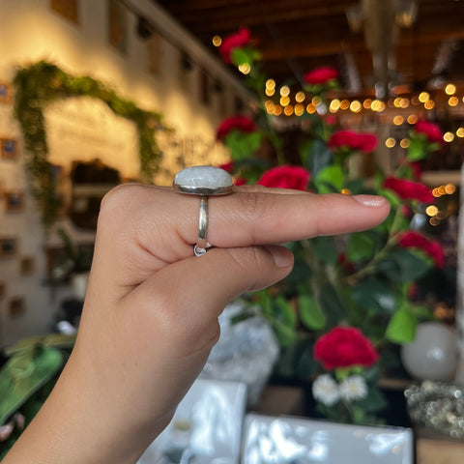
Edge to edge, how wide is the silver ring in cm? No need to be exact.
2 centimetres

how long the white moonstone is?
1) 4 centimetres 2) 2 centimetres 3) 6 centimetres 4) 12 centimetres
2)

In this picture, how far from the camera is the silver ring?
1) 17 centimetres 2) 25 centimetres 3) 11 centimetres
2)

